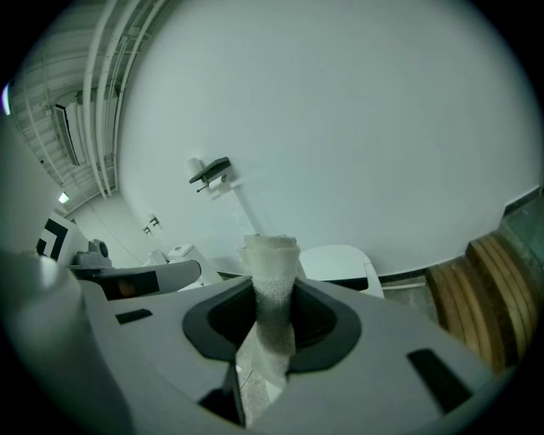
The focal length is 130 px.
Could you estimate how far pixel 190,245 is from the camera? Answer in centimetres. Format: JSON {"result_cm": 81.1}
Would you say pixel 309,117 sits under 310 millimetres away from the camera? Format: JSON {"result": false}
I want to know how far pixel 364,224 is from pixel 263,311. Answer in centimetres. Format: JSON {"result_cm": 62.3}
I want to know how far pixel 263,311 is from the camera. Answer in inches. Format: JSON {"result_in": 3.5}
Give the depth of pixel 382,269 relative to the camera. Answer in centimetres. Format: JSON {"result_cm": 61.4}
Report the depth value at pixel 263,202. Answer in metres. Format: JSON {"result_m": 0.679}
